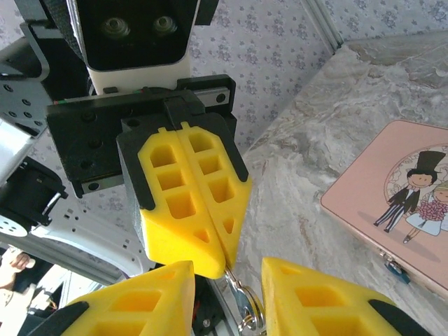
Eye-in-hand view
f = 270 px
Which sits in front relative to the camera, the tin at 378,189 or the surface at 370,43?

tin at 378,189

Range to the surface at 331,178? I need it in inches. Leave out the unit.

21.1

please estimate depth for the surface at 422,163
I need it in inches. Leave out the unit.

13.6

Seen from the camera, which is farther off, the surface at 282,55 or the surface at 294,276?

surface at 282,55

